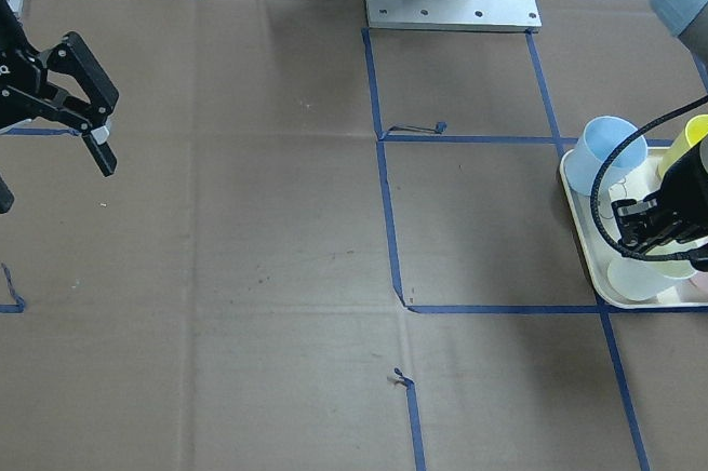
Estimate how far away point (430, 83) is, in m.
1.03
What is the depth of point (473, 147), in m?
0.99
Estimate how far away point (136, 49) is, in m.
1.03
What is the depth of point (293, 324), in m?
0.85
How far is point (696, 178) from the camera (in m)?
0.68
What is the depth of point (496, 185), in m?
0.95
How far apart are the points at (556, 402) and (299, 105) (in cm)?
47.4
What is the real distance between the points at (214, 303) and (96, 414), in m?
0.17
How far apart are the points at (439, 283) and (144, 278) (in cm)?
34.5
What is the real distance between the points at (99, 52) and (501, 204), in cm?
56.8
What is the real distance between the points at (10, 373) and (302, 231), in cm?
36.6
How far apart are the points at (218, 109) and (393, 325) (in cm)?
35.8
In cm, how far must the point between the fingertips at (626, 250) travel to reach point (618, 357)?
12.3
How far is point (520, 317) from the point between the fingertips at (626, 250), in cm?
13.7
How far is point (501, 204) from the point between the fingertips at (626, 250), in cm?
15.7
